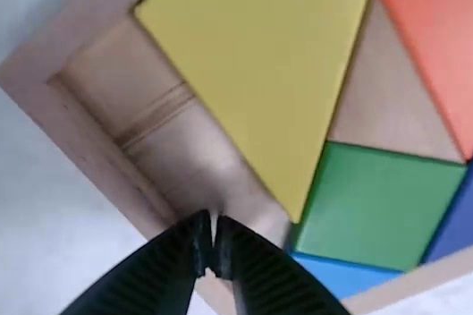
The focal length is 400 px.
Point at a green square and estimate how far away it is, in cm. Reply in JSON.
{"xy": [378, 201], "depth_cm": 14.5}
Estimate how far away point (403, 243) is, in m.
0.155
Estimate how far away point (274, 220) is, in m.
0.152
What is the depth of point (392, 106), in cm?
13.1
